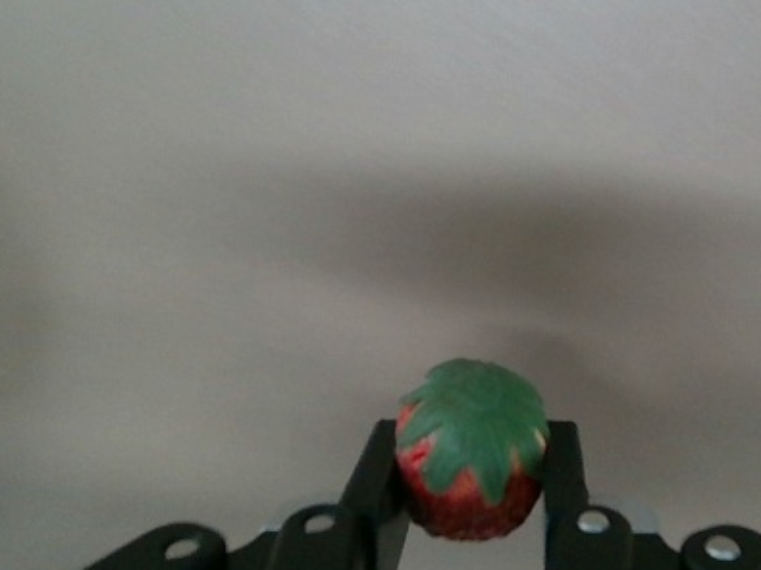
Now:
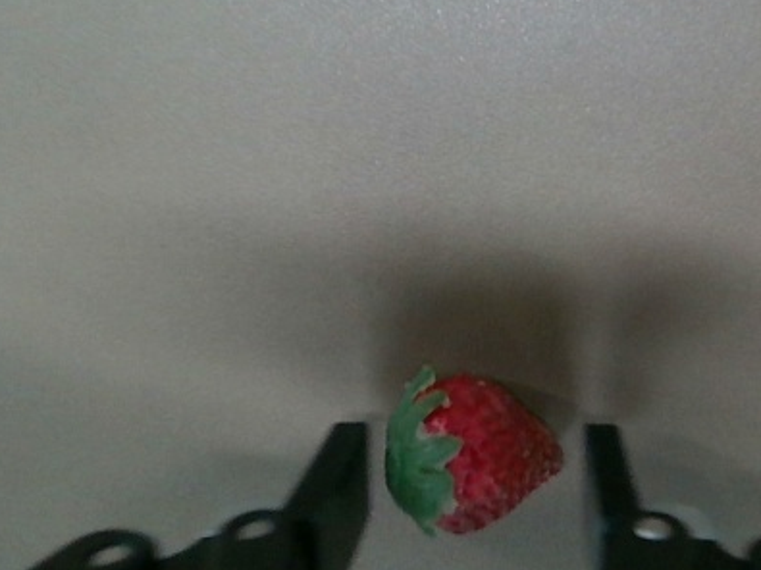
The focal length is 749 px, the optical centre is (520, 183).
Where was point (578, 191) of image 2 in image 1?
out of view
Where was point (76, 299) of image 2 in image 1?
out of view
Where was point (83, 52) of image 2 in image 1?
hidden
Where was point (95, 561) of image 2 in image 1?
on the gripper
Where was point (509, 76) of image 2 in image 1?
out of view
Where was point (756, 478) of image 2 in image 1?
out of view
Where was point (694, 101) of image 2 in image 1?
out of view
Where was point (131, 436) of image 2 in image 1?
out of view
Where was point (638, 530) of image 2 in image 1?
on the gripper
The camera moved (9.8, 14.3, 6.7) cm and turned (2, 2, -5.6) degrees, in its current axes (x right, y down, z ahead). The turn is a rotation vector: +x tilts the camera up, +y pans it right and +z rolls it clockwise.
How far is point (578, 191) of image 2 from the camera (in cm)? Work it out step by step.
In image 1: out of view, so can't triangulate
Estimated depth ≈ 15.9 cm
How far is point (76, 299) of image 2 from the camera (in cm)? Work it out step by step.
In image 1: out of view, so can't triangulate
Estimated depth ≈ 16.1 cm
